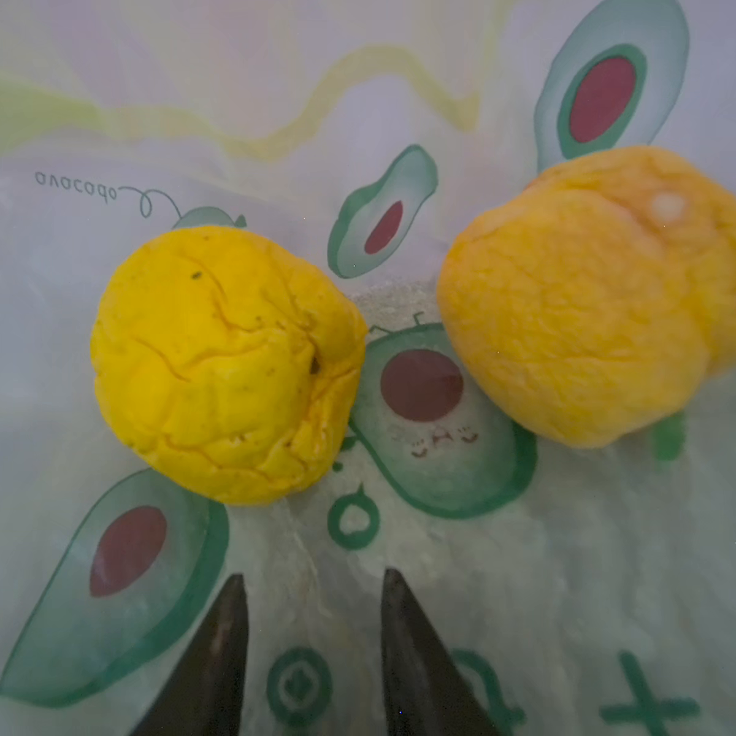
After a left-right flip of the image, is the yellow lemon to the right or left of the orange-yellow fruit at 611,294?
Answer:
right
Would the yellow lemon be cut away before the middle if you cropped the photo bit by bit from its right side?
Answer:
no
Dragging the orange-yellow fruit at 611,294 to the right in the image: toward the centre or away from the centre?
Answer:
away from the centre
